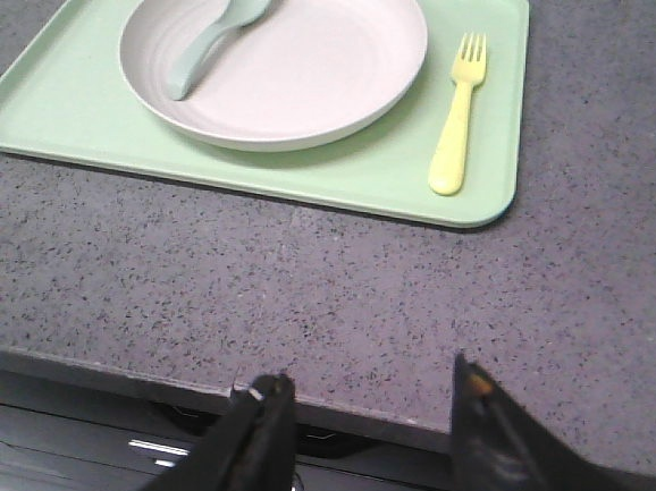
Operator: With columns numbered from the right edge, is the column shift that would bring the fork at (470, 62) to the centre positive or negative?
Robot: positive
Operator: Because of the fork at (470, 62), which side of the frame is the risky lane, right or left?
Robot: right
